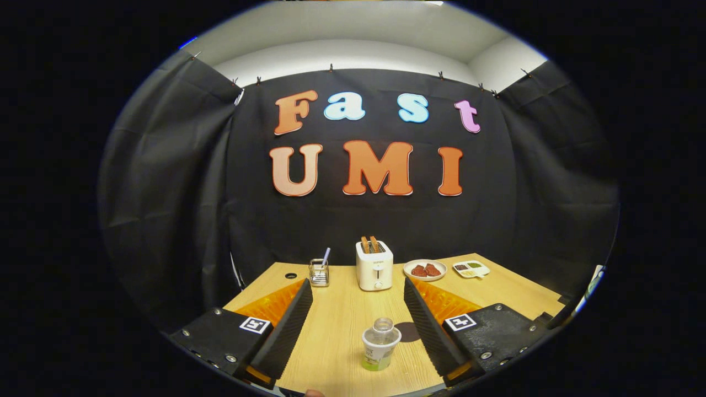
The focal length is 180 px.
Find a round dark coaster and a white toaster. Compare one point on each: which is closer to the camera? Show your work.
Round dark coaster: at (405, 327), depth ≈ 36.7 cm
White toaster: at (373, 263), depth ≈ 56.0 cm
Comparison: 36.7 < 56.0
Closer to the camera: round dark coaster
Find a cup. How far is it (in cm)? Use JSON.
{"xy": [317, 265], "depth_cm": 62.5}
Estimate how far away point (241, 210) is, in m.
0.822
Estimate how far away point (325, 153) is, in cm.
82.8
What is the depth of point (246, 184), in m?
0.820
